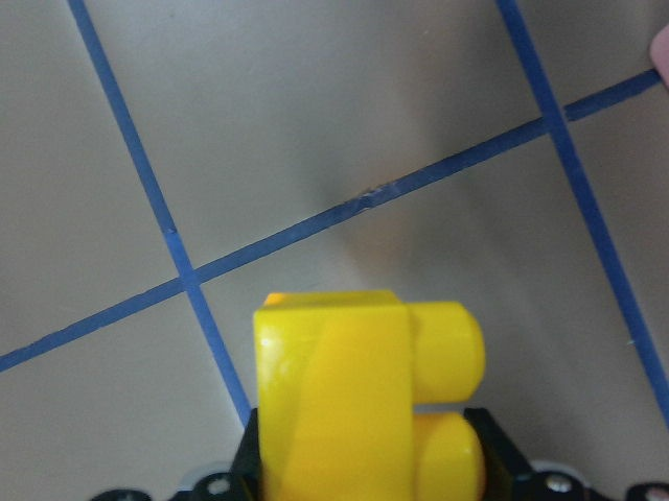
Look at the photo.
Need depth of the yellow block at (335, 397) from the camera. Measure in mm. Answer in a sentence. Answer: That's 118 mm.
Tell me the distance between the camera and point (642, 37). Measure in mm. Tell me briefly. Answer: Somewhere near 269 mm.
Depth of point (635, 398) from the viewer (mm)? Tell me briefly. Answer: Somewhere near 284 mm.
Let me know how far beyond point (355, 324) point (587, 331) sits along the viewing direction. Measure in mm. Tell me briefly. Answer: Roughly 167 mm.
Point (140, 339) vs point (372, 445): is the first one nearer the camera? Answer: nope
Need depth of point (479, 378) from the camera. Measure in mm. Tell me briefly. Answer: Roughly 124 mm from the viewpoint.
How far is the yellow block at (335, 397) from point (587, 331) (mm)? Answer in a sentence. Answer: It's about 223 mm.
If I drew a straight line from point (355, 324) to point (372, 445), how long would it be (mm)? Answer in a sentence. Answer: It comes to 30 mm.
